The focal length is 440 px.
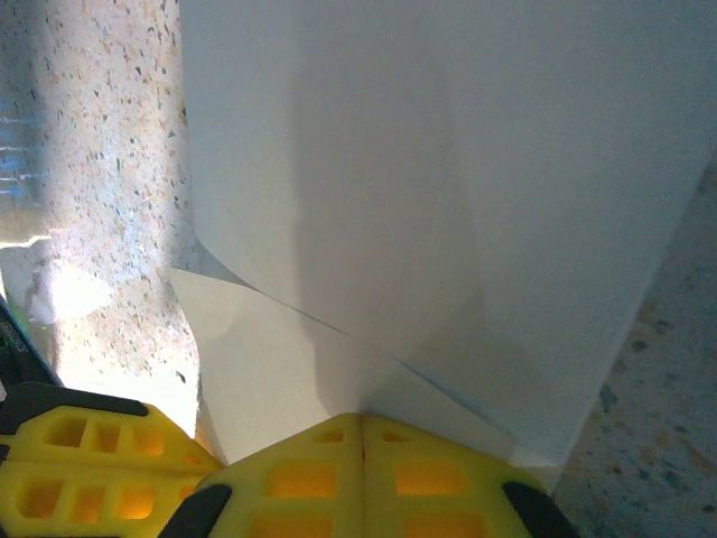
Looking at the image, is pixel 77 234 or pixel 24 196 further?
pixel 24 196

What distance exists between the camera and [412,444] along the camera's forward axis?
76 mm

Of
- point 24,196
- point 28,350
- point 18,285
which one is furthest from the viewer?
point 28,350

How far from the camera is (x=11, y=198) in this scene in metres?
0.242

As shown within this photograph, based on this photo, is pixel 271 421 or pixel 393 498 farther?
pixel 271 421

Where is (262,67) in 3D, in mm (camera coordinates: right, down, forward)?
(-19, -40, 84)

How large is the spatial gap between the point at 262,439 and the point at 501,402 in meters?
0.080

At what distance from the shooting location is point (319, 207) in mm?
84

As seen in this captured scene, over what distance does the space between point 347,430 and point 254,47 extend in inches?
2.95

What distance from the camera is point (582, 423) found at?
0.203 ft

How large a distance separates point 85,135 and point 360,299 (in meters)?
0.127

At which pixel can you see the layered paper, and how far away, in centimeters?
(448,168), 6.4 centimeters

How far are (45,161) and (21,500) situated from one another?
0.455 ft

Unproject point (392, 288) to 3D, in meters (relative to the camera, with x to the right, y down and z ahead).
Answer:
(0.006, 0.003, 0.078)

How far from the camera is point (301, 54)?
0.252ft

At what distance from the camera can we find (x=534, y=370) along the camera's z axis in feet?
0.211

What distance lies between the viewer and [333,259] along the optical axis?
86 millimetres

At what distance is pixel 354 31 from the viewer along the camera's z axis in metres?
0.069
